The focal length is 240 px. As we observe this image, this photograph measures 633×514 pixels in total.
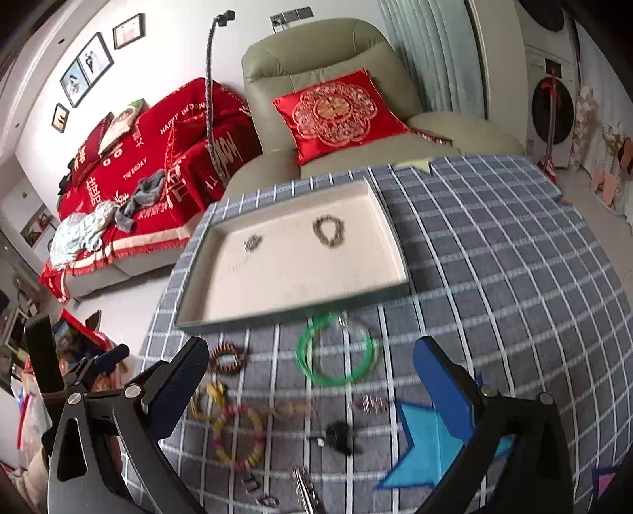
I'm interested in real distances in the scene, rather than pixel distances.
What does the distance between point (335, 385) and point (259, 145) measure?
1411 millimetres

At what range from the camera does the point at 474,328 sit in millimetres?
198

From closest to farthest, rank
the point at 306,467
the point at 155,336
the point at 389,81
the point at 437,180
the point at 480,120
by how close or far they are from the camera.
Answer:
1. the point at 306,467
2. the point at 155,336
3. the point at 437,180
4. the point at 480,120
5. the point at 389,81

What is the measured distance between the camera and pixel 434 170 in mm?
377

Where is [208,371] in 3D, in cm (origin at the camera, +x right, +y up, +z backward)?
(-12.4, -12.3, -26.0)

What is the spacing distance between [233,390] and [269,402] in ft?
0.15

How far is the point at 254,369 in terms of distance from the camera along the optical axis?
9.73 inches

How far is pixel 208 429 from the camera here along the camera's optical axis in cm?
21.1

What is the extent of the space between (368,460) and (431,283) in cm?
19.2

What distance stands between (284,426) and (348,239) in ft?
0.79

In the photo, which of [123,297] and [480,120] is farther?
[123,297]

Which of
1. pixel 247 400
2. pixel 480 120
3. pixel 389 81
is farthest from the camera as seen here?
pixel 389 81

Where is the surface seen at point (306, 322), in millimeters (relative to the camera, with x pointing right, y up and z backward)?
(-4, -58, -268)

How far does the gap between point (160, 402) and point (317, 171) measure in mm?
751

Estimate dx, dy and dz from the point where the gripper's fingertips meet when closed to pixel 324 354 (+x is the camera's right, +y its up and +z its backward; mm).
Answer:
(14, -49, -107)

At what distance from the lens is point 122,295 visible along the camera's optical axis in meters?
1.48

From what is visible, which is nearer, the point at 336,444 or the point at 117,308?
the point at 336,444

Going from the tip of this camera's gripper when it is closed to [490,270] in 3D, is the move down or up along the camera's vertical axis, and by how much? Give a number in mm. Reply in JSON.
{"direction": "up", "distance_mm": 36}

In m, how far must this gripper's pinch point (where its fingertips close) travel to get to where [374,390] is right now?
0.12

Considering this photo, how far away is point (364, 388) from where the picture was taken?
0.662 ft

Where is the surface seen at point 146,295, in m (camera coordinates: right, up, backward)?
(-1.094, -0.173, -1.365)

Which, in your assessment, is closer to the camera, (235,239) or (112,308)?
(235,239)

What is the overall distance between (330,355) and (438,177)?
345 millimetres

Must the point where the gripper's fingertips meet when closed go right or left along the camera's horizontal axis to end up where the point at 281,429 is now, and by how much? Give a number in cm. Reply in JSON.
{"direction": "left", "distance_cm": 2.8}

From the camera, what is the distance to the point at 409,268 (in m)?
0.27

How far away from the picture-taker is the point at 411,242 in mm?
291

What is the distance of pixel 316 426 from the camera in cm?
19.1
